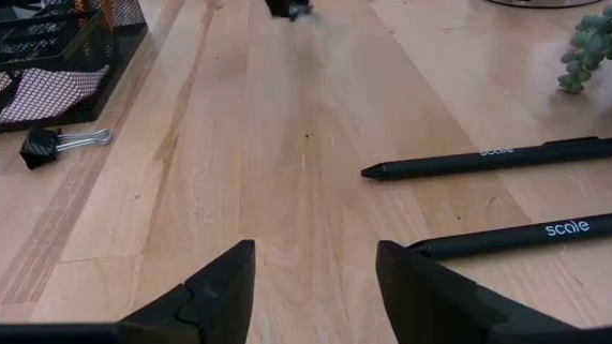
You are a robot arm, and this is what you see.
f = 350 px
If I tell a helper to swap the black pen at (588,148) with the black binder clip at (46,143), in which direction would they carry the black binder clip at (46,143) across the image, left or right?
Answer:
right
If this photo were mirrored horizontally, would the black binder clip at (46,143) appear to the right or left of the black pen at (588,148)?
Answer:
right
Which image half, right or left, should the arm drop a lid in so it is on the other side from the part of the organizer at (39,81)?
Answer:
right
